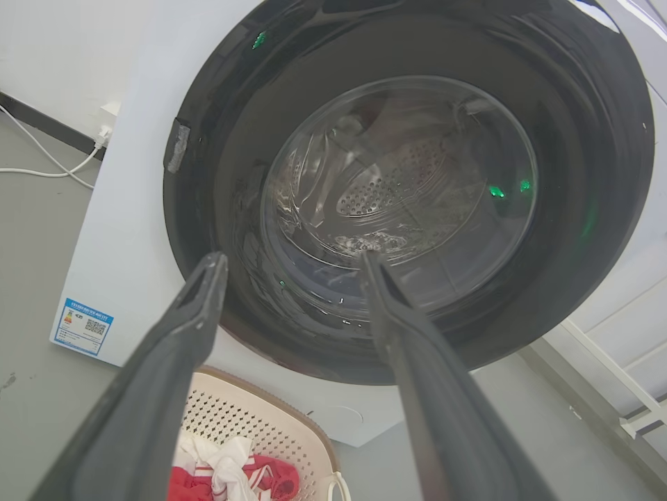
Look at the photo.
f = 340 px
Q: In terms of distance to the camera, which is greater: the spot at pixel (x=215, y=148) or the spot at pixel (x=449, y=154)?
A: In this photo, of the spot at pixel (x=215, y=148) and the spot at pixel (x=449, y=154), the more distant one is the spot at pixel (x=449, y=154).
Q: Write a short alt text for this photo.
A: A two-fingered gripper reaches toward a front-loading washing machine, with a basket of clothes on the floor below.
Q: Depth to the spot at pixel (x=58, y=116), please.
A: Looking through the camera, the spot at pixel (x=58, y=116) is about 86.5 cm away.
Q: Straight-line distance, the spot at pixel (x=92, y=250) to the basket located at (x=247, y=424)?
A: Measured in 3D, the distance from the spot at pixel (x=92, y=250) to the basket located at (x=247, y=424) is 36.7 cm.
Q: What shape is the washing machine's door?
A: Round
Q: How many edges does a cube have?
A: Twelve edges
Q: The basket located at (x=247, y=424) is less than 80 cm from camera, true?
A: yes
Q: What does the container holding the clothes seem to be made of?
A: It seems to be made of cream-coloured plastic.
